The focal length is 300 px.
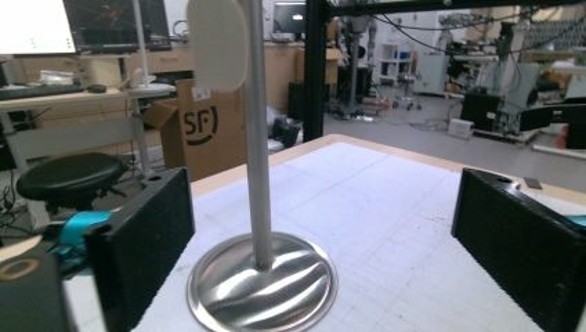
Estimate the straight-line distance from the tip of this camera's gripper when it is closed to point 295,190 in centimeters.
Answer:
37.6

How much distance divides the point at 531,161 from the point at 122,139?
10.274 feet

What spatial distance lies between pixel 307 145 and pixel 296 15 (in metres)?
3.222

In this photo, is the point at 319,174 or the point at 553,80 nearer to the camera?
the point at 319,174

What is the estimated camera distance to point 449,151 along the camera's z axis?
8.797ft

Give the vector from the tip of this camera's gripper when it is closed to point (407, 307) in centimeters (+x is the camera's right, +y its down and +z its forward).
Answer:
(9.4, 12.1, 15.8)

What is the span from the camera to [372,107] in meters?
4.330

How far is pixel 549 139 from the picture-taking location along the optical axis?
3054 millimetres

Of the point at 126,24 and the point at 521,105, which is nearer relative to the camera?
the point at 126,24

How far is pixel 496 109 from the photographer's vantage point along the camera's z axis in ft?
9.535

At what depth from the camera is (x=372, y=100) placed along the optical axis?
438.8 centimetres

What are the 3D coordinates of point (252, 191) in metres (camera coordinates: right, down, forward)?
(-0.036, 0.022, 0.264)

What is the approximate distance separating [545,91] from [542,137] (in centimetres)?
82.3

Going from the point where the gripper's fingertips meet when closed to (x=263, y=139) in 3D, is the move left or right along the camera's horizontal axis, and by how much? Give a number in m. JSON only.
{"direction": "left", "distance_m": 0.035}

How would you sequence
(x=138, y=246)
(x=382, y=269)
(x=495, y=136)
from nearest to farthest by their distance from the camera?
(x=138, y=246)
(x=382, y=269)
(x=495, y=136)

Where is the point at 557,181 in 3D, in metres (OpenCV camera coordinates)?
(1.875, 0.112, 2.110)

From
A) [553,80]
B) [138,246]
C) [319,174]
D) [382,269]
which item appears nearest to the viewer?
[138,246]

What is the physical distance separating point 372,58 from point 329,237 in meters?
4.863

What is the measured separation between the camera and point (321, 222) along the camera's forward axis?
0.400 m

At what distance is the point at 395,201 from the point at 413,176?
11.4 centimetres

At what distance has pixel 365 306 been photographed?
273mm

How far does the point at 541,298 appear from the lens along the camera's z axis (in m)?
0.063

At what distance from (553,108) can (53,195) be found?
1.250 metres

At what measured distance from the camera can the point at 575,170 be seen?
90.86 inches

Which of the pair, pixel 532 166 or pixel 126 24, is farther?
pixel 532 166

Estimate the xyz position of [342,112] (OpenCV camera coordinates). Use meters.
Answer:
(0.617, -0.674, 3.797)

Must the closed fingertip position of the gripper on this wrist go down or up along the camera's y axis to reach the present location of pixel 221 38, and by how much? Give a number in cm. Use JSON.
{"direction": "up", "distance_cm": 9.5}
